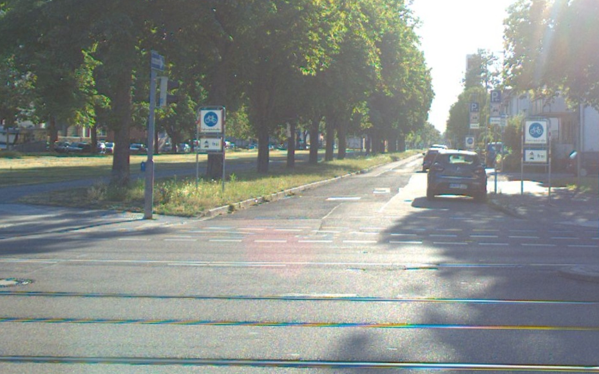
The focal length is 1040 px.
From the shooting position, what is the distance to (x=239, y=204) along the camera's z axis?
87.9ft

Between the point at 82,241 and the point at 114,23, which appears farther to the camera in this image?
the point at 114,23

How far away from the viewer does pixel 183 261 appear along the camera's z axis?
1369cm

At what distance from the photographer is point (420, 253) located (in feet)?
48.4

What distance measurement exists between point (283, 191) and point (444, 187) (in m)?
6.69

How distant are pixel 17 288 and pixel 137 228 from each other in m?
8.54

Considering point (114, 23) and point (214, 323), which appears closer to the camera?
point (214, 323)

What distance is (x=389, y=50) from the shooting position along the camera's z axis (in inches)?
2684

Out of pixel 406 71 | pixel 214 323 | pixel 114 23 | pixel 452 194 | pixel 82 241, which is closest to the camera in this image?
pixel 214 323

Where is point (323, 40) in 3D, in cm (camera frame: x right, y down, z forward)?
(112, -669, 4954)

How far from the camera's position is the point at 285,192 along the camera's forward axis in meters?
34.7

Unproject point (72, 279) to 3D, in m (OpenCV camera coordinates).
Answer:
(-2.43, 0.94, 11.50)

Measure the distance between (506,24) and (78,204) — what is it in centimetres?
2306

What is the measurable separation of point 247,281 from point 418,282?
73.4 inches

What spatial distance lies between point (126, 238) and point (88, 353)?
31.8 feet

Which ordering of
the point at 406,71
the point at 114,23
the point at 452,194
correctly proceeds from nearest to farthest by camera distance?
the point at 114,23 < the point at 452,194 < the point at 406,71

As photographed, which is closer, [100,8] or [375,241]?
[375,241]

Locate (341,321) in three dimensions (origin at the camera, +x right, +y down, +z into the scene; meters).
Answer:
(0.35, 1.07, 8.83)

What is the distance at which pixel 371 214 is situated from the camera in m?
23.6

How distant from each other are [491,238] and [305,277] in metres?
6.65

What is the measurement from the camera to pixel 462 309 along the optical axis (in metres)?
9.29

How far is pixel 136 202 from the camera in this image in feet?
81.4

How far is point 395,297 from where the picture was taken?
33.5 ft
